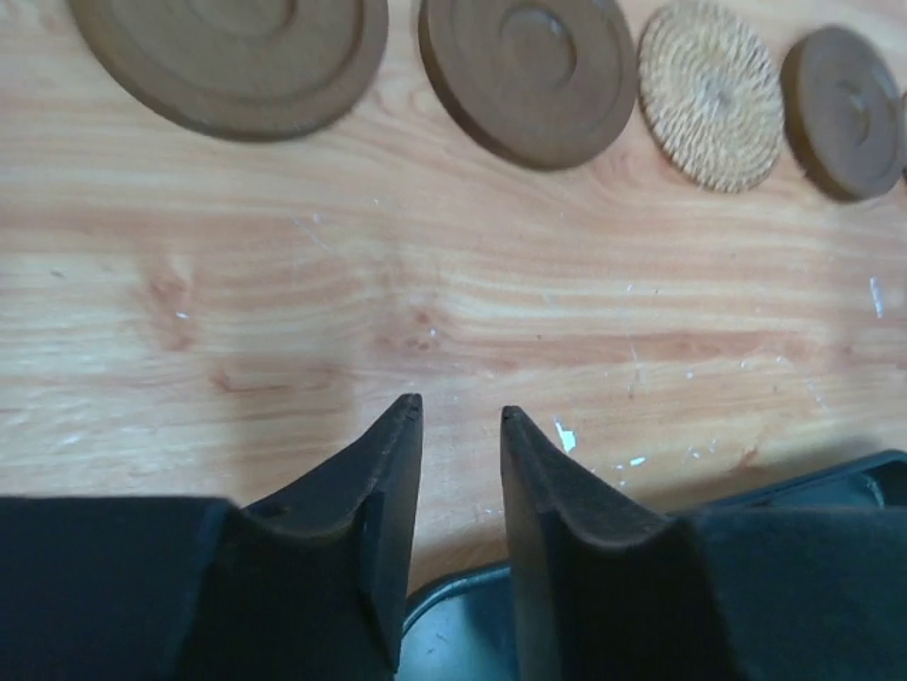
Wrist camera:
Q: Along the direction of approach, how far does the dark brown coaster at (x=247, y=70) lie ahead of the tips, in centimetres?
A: 11.7 cm.
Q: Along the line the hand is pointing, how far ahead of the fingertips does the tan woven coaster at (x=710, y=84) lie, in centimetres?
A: 21.9 cm.
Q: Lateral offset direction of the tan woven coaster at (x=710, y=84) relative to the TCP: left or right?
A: Right.
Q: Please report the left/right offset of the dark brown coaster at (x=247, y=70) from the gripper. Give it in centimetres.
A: Left 7.8 cm.
